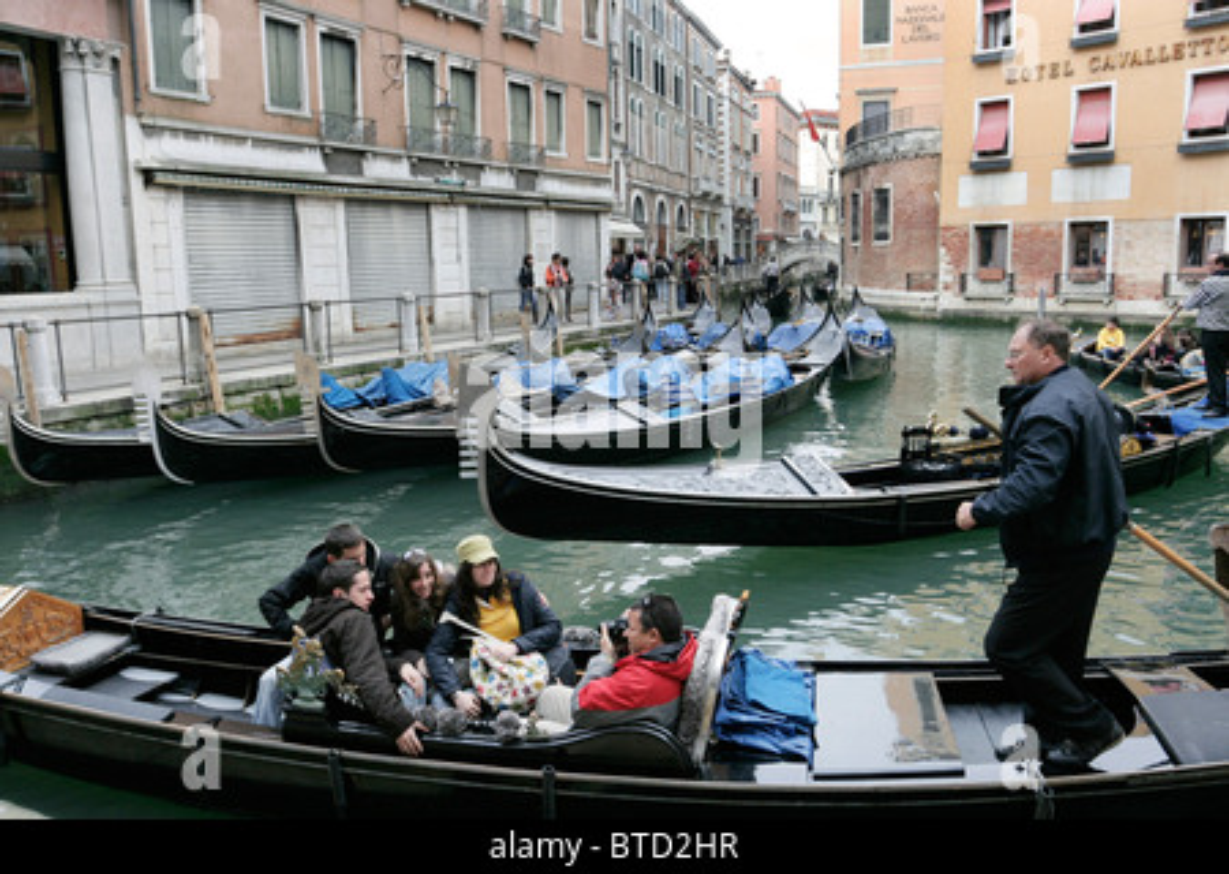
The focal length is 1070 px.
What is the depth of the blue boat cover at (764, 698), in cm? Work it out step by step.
Edges: (758, 649), (759, 757)
Actual size ~ 28.8 cm
Size in the image = sqrt((759 - 758)**2 + (757 - 649)**2) = 108 px
Depth = focal length * actual size / size in the image = 1070 * 28.8 / 108 = 285.3 cm
